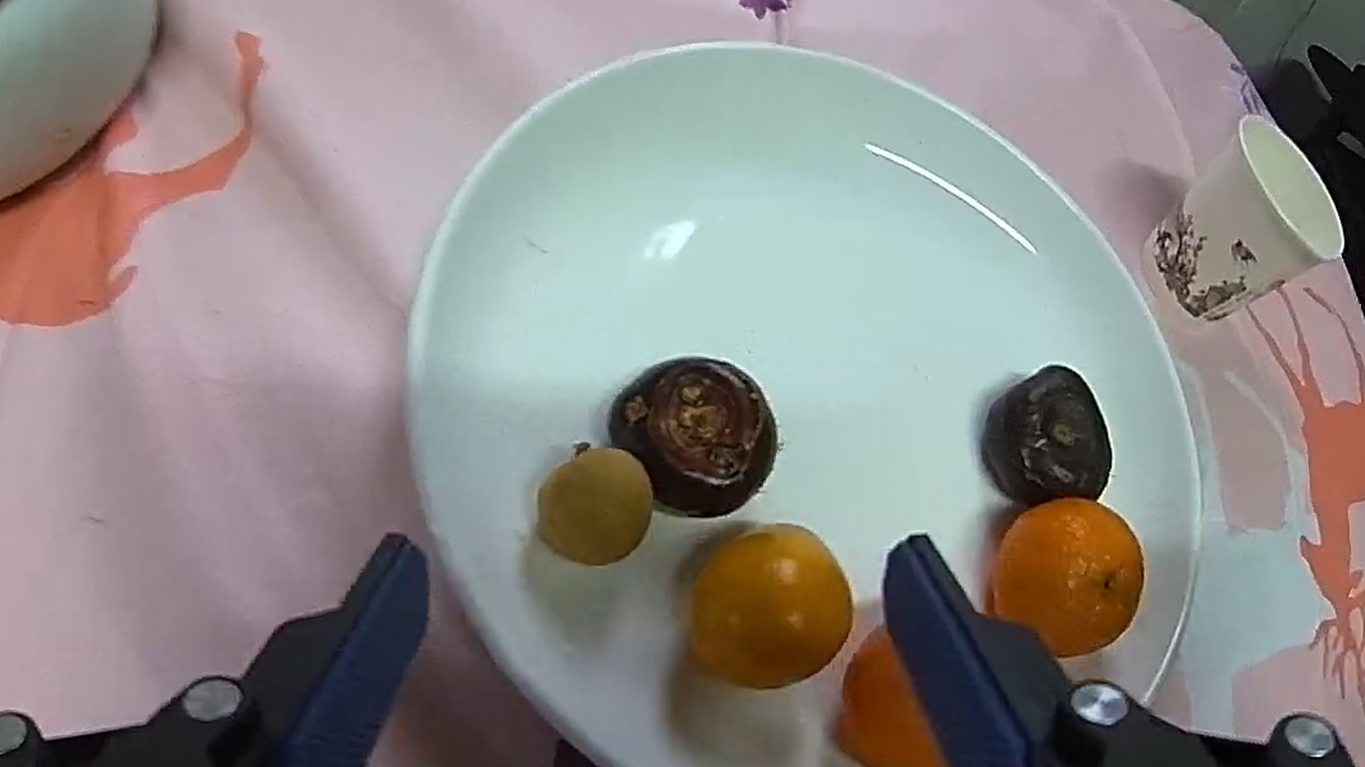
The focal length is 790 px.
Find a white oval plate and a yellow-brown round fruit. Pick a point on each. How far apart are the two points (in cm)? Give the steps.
White oval plate: pixel (792, 216), depth ≈ 26.2 cm
Yellow-brown round fruit: pixel (599, 494), depth ≈ 17.6 cm
Gap across the image ≈ 9.7 cm
Depth gap = 26.2 − 17.6 = 8.6 cm
Total distance = √(gap across the image² + depth gap²) = √(9.7² + 8.6²) = 13.0 cm
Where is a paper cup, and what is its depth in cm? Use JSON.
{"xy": [1255, 216], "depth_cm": 24.3}
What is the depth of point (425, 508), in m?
0.160
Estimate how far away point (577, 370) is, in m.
0.216
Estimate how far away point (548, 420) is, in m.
0.205
